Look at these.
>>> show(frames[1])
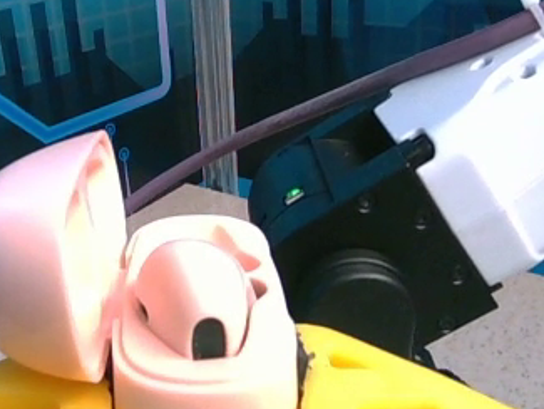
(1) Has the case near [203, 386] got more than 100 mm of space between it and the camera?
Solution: No.
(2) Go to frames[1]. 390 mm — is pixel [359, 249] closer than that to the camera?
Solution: Yes.
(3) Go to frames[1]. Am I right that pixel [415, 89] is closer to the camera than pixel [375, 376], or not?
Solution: No.
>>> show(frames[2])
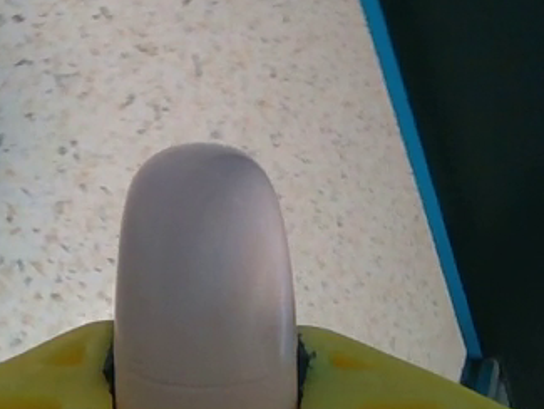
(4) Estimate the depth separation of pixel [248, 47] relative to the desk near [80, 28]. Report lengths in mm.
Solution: 85
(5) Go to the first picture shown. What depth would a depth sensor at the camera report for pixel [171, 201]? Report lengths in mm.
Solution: 890
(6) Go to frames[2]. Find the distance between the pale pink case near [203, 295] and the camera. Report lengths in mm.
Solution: 71
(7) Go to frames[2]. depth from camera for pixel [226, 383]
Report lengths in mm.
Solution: 71
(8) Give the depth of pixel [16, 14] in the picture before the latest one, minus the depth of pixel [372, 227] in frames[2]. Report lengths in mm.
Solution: 288
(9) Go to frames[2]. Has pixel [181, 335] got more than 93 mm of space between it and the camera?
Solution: No.
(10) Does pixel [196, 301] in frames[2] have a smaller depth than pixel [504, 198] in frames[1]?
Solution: Yes.
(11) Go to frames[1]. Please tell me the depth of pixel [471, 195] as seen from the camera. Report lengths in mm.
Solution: 196
